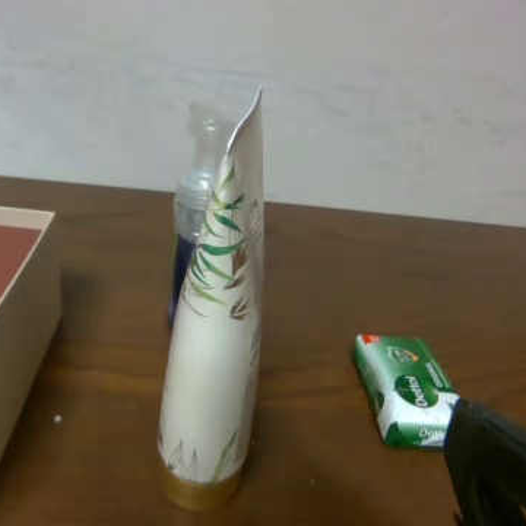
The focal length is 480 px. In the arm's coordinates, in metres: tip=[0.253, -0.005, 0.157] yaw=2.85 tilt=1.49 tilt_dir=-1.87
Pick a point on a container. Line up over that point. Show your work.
Container: at (27, 336)
Going straight down, the gripper lands: below the picture
Offset right in the picture ≈ -0.107 m
Offset up in the picture ≈ 0.164 m
Picture right, in the arm's axes = (cos(yaw), sin(yaw)) = (cos(2.85), sin(2.85)) = (-0.958, 0.287)
Picture up, in the arm's axes = (-sin(yaw), cos(yaw)) = (-0.287, -0.958)
Move = offset right * picture right + offset up * picture up = -0.107 * (-0.958, 0.287) + 0.164 * (-0.287, -0.958) = (0.055, -0.188) m
Goal = tip + move = (0.253, -0.005) + (0.055, -0.188) = (0.308, -0.193) m
Distance to move = sqrt(0.055^2 + (-0.188)^2) = 0.196 m
Already lined up (within 0.02 m)? 0.196 >= 0.02, so no
